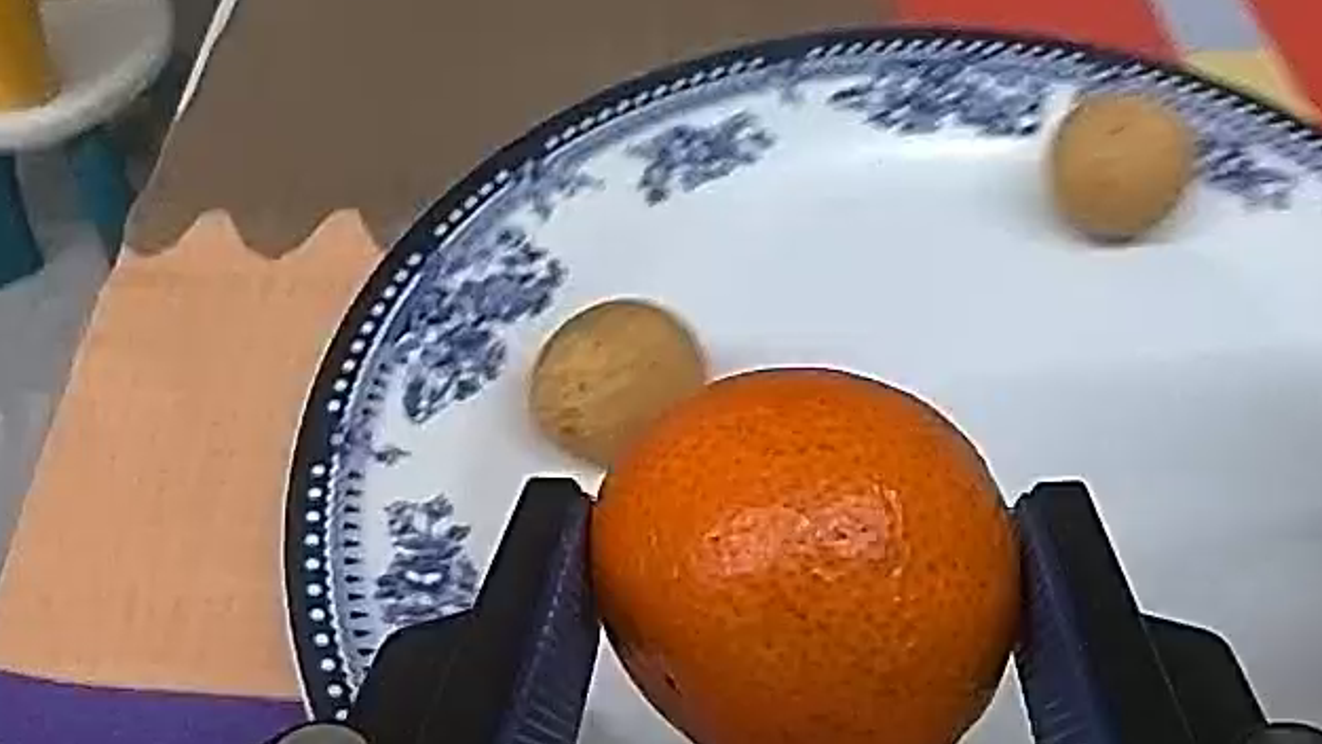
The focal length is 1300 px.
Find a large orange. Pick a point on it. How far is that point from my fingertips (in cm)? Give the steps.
Where the fingertips would meet: pixel (800, 525), depth ≈ 13.1 cm
Large orange: pixel (799, 537), depth ≈ 10.2 cm
Forward = object depth − fingertip depth = 10.2 − 13.1 = -2.9 cm
Right of the fingertips ≈ 0.0 cm
Down from the fingertips ≈ -0.6 cm
Total distance = √(forward² + right² + down²) = √((-2.9)² + 0.0² + (-0.6)²) = 3.0 cm
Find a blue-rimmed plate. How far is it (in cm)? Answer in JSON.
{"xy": [1280, 413], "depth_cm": 21.2}
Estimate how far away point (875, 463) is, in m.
0.106
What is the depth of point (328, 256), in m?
0.239
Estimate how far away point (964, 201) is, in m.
0.252
